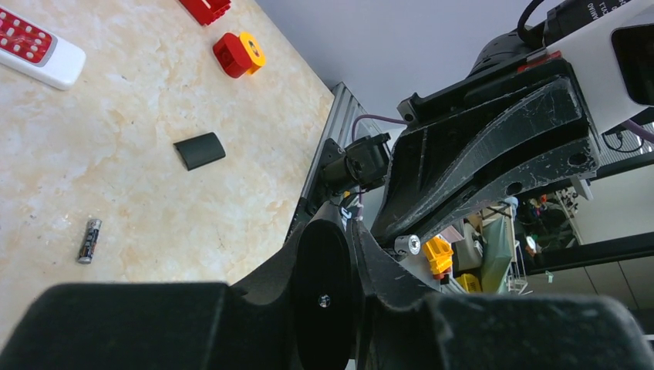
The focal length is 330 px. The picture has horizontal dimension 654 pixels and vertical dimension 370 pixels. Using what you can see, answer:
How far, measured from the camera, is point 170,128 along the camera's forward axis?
429mm

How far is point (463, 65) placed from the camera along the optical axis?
74.8 cm

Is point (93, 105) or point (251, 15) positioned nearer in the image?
point (93, 105)

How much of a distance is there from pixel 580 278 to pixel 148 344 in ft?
11.55

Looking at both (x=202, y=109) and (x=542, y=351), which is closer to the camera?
(x=542, y=351)

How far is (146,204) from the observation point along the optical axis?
373 mm

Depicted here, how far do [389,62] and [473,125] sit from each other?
643 millimetres

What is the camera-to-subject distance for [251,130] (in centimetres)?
54.3

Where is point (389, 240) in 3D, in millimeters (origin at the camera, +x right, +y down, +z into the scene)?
(31, 30, 178)

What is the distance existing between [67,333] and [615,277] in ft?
11.39

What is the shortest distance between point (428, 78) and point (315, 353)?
79.4 cm

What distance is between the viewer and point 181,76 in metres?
0.47

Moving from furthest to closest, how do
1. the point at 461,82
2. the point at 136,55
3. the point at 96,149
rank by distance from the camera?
the point at 136,55 → the point at 96,149 → the point at 461,82

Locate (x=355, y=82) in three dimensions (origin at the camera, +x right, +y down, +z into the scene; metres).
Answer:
(0.057, -0.259, 0.838)

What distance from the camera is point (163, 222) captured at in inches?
15.04

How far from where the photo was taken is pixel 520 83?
17.1 cm

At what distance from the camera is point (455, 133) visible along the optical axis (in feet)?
0.64

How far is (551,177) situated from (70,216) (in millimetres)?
394

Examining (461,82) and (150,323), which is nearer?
(150,323)

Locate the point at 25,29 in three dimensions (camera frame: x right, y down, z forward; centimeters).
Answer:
(-29.9, -15.2, 32.3)

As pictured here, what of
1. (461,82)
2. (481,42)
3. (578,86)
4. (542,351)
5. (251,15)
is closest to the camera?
(542,351)

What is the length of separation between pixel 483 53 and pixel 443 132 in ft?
0.35

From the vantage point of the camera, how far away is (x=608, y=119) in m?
0.17
